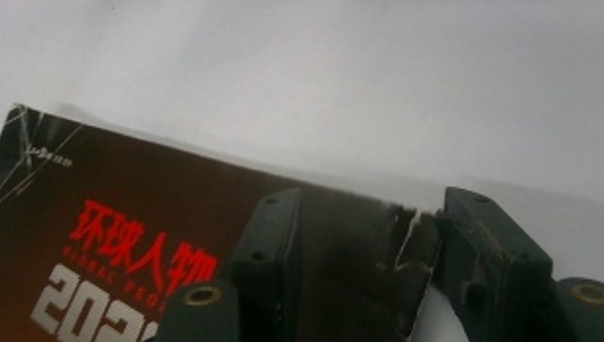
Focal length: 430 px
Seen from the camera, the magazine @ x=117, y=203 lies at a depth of 170 mm.
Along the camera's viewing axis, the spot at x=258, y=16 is 178 mm out.
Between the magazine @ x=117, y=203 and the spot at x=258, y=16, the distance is 93 mm.
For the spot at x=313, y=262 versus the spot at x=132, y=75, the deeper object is the spot at x=132, y=75.
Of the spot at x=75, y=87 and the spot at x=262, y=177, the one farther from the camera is the spot at x=75, y=87.
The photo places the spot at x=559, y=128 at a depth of 106 mm.
